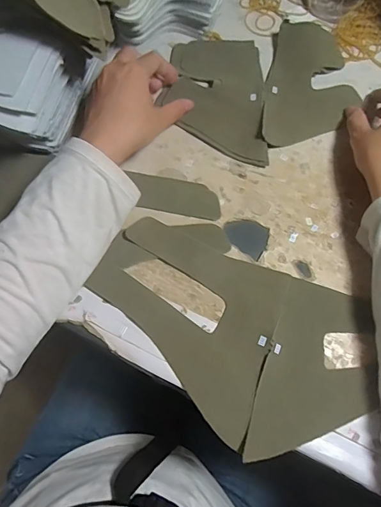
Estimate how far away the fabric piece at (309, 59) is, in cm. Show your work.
Edge pixels: (284, 20), (284, 147)
Actual size ≈ 13.0 cm
Size in pixels = 147 - 20 = 127 px
Focal length ≈ 400 px
Depth = focal length · actual size / size in pixels = 400 · 13.0 / 127 = 40.9 cm
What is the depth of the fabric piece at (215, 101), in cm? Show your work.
Edge pixels: (243, 41), (243, 162)
Actual size ≈ 12.6 cm
Size in pixels = 162 - 41 = 121 px
Depth = focal length · actual size / size in pixels = 400 · 12.6 / 121 = 41.7 cm
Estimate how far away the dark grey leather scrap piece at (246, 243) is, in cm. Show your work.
Edge pixels: (225, 223), (265, 249)
Actual size ≈ 4.4 cm
Size in pixels = √((265 - 225)² + (249 - 223)²) = 48 px
Depth = focal length · actual size / size in pixels = 400 · 4.4 / 48 = 36.7 cm
